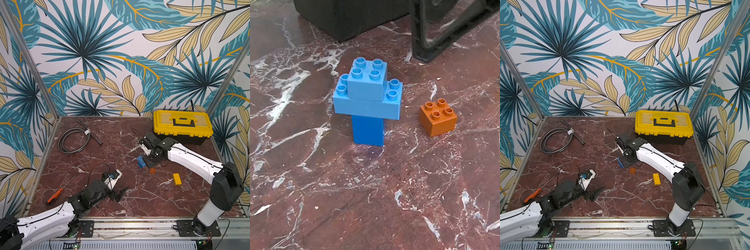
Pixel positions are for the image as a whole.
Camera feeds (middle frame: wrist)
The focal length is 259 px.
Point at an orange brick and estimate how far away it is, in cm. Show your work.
Location: (438, 116)
Edges: (428, 101), (446, 132)
Apparent span = sqrt((446 - 428)**2 + (132 - 101)**2) = 36 px
Physical span ~ 3.9 cm
Distance from the camera = focal length * physical span / apparent span = 259 * 3.9 / 36 = 28.1 cm
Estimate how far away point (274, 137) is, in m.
0.285
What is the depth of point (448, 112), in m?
0.287
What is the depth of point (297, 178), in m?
0.253
